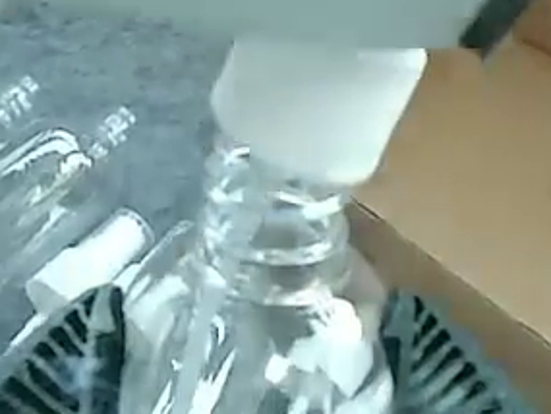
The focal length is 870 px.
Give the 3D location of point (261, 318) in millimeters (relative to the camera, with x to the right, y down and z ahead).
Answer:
(-2, 15, 118)

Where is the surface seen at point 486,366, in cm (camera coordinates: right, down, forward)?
(2.5, 1.9, 10.4)

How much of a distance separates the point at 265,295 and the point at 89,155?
231 millimetres

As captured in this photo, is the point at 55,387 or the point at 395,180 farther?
the point at 395,180

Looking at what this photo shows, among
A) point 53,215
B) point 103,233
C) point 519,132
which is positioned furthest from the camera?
point 519,132

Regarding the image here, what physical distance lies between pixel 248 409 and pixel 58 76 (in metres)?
0.27

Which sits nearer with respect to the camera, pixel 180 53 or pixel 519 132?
pixel 519 132

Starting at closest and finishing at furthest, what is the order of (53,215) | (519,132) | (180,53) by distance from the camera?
1. (53,215)
2. (519,132)
3. (180,53)

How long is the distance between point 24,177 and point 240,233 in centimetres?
23.0

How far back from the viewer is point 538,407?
10.30 inches

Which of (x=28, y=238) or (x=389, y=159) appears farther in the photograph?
(x=389, y=159)

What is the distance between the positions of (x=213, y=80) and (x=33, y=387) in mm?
275

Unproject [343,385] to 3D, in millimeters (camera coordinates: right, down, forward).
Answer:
(9, 24, 119)

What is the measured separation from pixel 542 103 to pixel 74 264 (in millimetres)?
197

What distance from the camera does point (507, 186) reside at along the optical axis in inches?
12.73

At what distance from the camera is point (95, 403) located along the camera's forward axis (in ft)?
0.34

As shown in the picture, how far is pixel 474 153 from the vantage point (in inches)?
13.14

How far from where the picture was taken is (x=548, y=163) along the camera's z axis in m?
0.33

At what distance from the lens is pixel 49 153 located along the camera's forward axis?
0.34 meters

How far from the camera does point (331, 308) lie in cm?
11.9

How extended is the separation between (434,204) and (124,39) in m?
0.16

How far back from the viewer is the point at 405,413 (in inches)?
4.00

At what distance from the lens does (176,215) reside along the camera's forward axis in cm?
31.4
